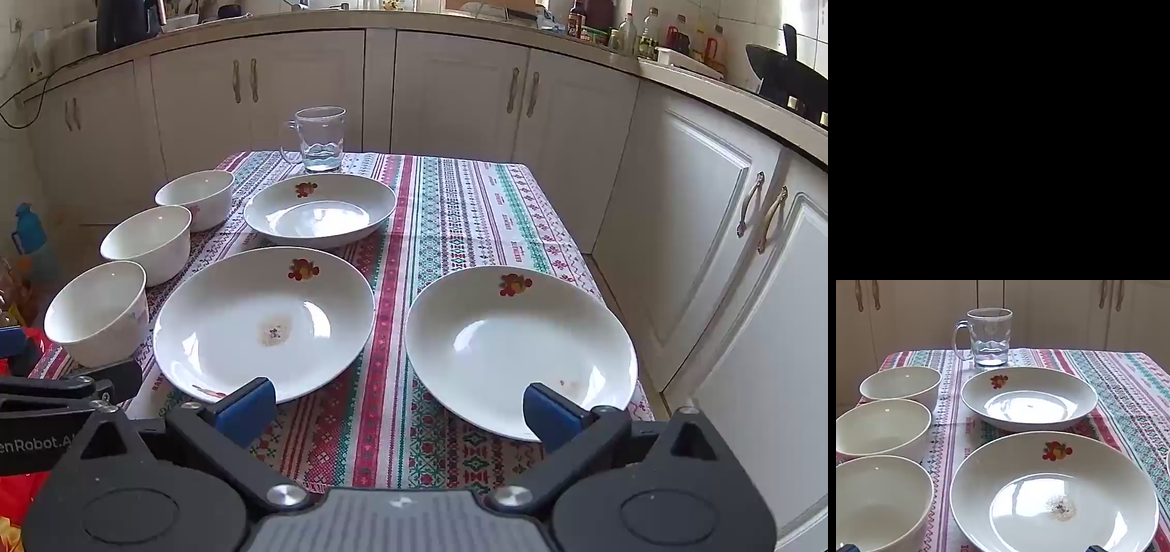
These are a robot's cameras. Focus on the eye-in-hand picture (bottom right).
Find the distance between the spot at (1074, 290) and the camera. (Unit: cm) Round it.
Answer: Approx. 111cm
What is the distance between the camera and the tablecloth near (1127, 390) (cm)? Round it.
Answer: Approx. 55cm
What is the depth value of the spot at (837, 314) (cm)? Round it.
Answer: Approx. 107cm
